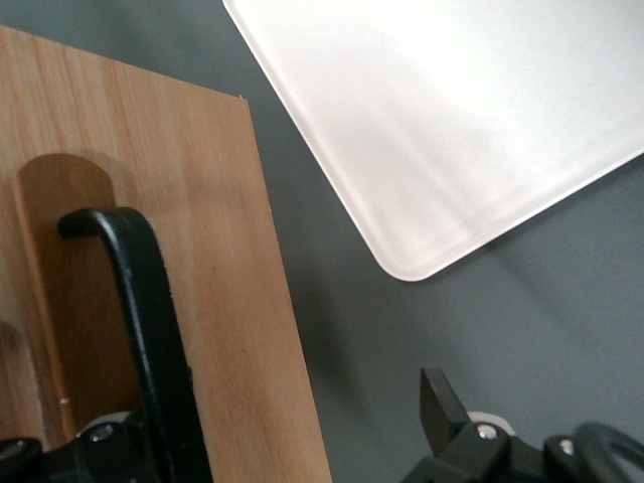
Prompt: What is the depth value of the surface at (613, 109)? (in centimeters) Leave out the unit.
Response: 25.6

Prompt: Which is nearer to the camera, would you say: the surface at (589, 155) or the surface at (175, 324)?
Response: surface at (175, 324)

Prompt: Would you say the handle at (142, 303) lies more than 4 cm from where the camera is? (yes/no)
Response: yes

